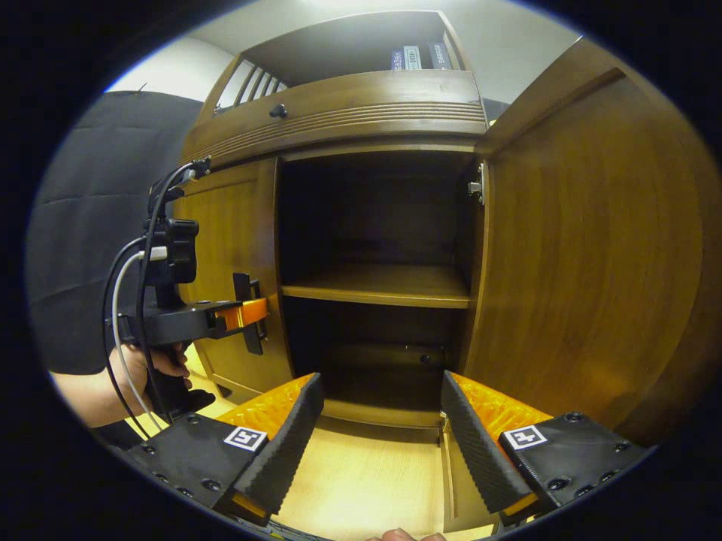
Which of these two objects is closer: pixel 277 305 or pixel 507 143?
pixel 507 143

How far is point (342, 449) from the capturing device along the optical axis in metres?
0.358

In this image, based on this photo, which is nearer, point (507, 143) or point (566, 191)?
point (566, 191)

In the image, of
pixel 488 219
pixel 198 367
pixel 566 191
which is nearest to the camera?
pixel 566 191

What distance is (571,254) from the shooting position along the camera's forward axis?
85mm

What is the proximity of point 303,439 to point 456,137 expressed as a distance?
0.342 metres

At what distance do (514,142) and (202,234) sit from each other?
45.6cm

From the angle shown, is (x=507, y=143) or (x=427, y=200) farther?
(x=427, y=200)

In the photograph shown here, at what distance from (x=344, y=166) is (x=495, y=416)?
41.3 cm

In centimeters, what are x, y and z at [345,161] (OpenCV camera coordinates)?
(-2.6, -18.5, 32.6)

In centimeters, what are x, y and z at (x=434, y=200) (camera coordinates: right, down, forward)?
(17.6, -19.7, 54.8)

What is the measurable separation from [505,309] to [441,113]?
26.2 cm

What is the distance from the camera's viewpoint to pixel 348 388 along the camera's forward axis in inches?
18.49

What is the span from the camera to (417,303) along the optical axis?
289 millimetres

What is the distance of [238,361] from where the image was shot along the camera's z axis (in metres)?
0.406

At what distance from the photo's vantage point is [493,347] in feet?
0.621

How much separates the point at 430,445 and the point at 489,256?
44.5 centimetres

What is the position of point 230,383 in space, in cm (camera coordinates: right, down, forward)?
(-30.6, 28.8, 43.8)

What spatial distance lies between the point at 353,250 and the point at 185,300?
0.439 m

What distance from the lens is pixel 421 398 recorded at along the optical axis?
1.368ft

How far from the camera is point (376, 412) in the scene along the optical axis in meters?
0.388

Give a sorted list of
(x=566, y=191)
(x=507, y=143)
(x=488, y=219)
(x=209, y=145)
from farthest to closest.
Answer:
(x=209, y=145) > (x=488, y=219) > (x=507, y=143) > (x=566, y=191)

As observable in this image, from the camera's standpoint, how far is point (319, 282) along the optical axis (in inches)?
14.89
